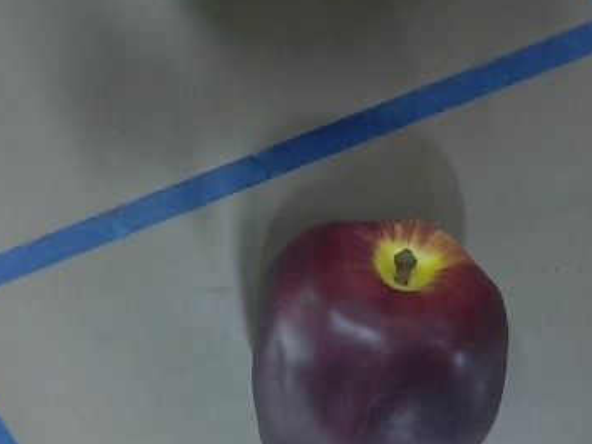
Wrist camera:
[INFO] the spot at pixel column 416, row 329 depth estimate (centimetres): 20.6
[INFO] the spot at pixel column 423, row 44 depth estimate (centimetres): 23.2
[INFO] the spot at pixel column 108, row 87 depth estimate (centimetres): 23.0
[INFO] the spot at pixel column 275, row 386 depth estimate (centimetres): 21.6
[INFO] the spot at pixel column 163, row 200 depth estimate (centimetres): 24.4
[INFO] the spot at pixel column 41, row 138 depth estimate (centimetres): 23.4
